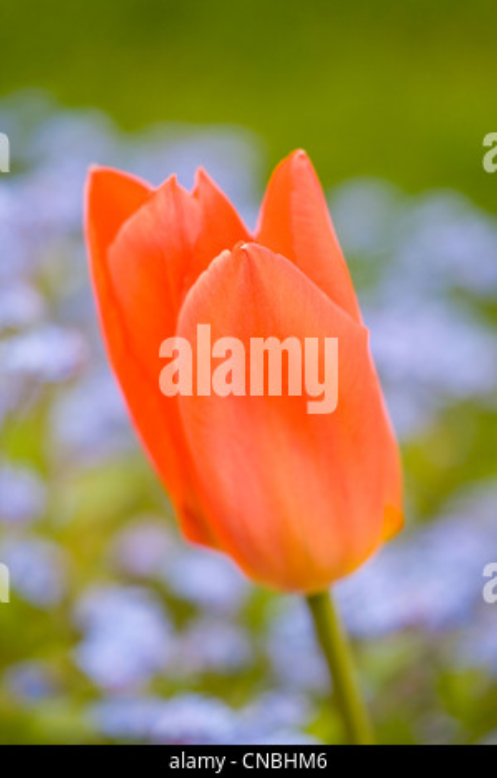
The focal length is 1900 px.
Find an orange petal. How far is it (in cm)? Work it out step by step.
Location: (153, 298)
Edge pixels: (143, 186), (193, 537)
Size in the image = sqrt((193 - 143)^2 + (537 - 186)^2) = 355 px
Actual size ≈ 4.9 cm
Distance = focal length * actual size / size in the image = 1900 * 4.9 / 355 = 26.2 cm
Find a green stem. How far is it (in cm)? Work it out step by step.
Location: (340, 669)
Edge pixels: (318, 595), (363, 744)
Size in the image = sqrt((363 - 318)^2 + (744 - 595)^2) = 156 px
Actual size ≈ 2.2 cm
Distance = focal length * actual size / size in the image = 1900 * 2.2 / 156 = 26.8 cm
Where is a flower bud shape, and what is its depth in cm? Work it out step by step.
Location: (242, 432)
Edge pixels: (166, 181), (338, 578)
Size in the image = sqrt((338 - 166)^2 + (578 - 181)^2) = 433 px
Actual size ≈ 6.0 cm
Distance = focal length * actual size / size in the image = 1900 * 6.0 / 433 = 26.3 cm
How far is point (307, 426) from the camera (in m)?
0.260
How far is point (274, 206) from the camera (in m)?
0.257
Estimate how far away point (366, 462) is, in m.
0.266
